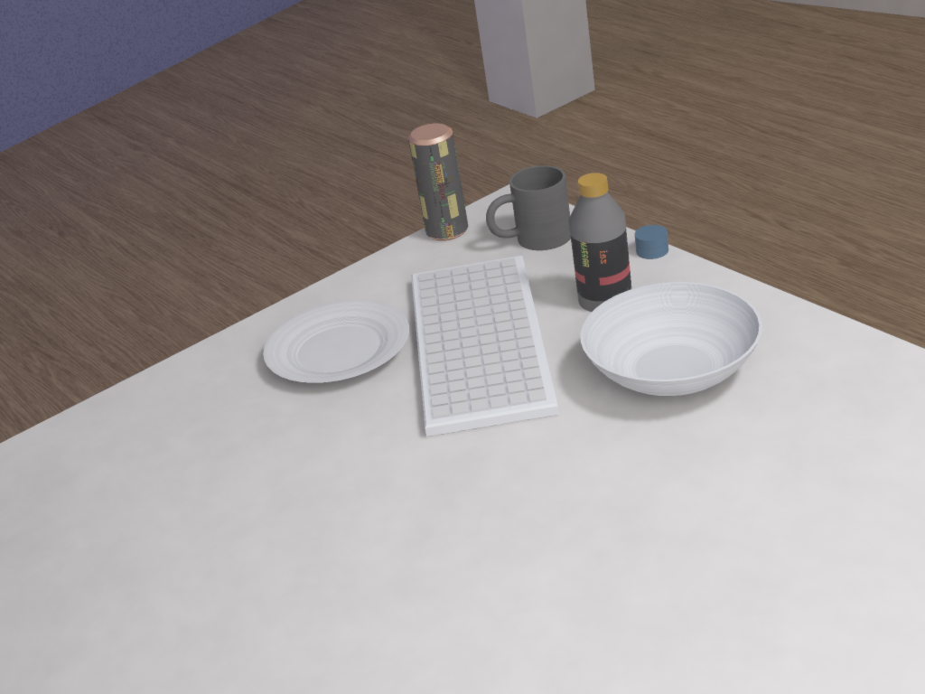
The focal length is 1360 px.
<question>Distance of the bowl seen at (671, 337) relative to the point at (567, 566) in m?</question>
<answer>about 0.34 m</answer>
<question>Please identify which of the keyboard seen at (480, 347) and the point at (319, 58) is nearest the camera.</question>
<answer>the keyboard seen at (480, 347)</answer>
<question>i need the depth for the plate seen at (336, 341)
Report lengths in m.</question>
<answer>about 1.49 m</answer>
<question>What's the depth of the point at (567, 566) in this frame in m?</question>
<answer>about 1.14 m</answer>
<question>From where the camera stands, is the point at (461, 332) or the point at (285, 592) closer?</question>
<answer>the point at (285, 592)</answer>
<question>Between the point at (636, 216) and the bowl seen at (671, 337), which is at greater depth?</question>
<answer>the point at (636, 216)</answer>
